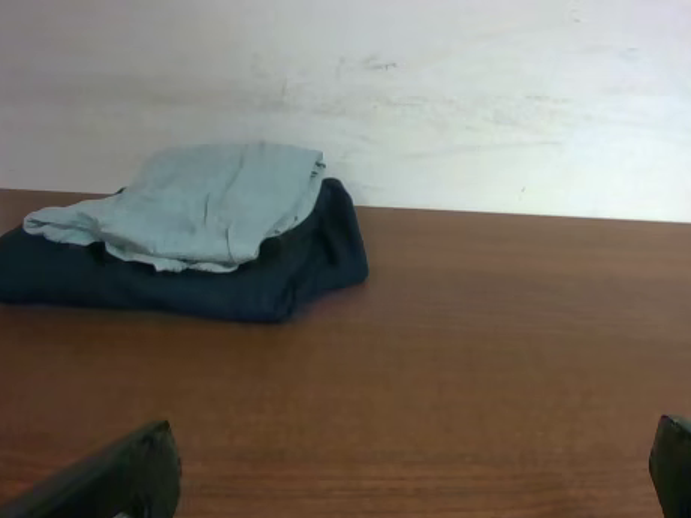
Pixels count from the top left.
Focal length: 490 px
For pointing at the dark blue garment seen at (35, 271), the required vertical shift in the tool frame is down.
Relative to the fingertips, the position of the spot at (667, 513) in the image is lower.
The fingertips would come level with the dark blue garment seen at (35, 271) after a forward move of 283 millimetres.
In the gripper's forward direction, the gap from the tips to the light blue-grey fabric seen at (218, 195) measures 348 millimetres.
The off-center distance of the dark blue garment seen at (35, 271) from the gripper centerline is 314 millimetres to the left.
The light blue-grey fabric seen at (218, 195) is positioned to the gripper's left.
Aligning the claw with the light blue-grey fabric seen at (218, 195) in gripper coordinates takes 179 millimetres to the left and 59 millimetres down.
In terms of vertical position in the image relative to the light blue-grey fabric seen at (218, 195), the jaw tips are further down.
